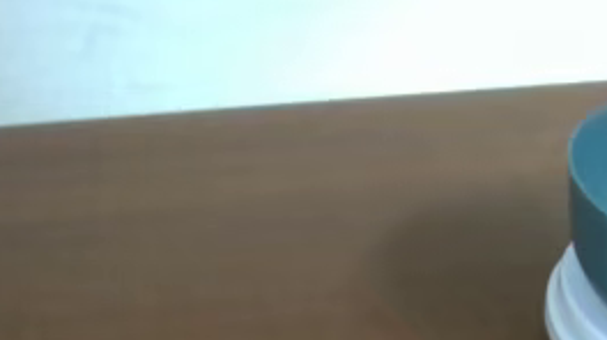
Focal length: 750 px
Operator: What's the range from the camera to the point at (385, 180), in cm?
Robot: I'd say 52 cm.
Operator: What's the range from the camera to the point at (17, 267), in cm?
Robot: I'd say 46 cm.
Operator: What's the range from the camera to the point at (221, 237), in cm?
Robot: I'd say 47 cm.
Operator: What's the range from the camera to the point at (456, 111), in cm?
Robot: I'd say 62 cm.
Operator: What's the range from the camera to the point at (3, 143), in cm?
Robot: I'd say 60 cm.
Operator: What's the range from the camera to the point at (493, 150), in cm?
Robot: I'd say 56 cm.
